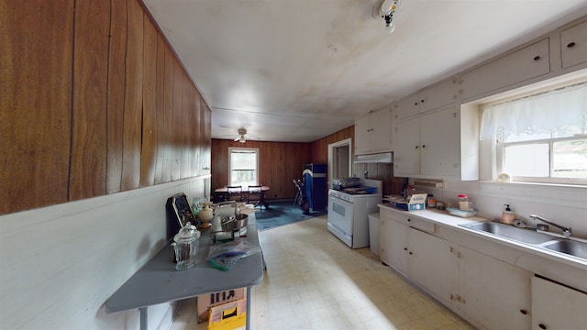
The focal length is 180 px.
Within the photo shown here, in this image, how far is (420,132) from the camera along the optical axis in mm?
2406

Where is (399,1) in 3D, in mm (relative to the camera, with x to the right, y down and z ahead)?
(629, -972, 1055)

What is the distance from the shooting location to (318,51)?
157cm

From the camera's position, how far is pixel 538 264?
48.5 inches

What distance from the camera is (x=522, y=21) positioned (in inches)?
50.0

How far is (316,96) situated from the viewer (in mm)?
2588

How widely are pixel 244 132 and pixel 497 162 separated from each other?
15.3 feet

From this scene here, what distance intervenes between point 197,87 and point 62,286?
2.18m

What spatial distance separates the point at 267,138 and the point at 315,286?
4993 mm

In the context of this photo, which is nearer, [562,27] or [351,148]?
[562,27]

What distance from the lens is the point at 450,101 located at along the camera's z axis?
6.70 feet

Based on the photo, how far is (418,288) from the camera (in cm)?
209

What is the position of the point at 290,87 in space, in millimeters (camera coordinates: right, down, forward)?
(-41, -996, 2283)

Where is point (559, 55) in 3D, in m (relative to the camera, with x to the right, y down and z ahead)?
(2.00, -0.83, 1.34)

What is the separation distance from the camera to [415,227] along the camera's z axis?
2.12 metres

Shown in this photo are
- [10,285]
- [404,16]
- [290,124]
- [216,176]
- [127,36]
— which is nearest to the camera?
[10,285]

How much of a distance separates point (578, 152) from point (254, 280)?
272cm

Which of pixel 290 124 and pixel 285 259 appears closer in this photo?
pixel 285 259

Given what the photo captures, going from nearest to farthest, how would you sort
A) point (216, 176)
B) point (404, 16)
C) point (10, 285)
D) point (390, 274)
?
1. point (10, 285)
2. point (404, 16)
3. point (390, 274)
4. point (216, 176)

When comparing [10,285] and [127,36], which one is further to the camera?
[127,36]

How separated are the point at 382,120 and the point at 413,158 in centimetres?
89

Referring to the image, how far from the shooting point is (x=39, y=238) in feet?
1.90

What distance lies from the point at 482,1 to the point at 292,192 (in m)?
6.54
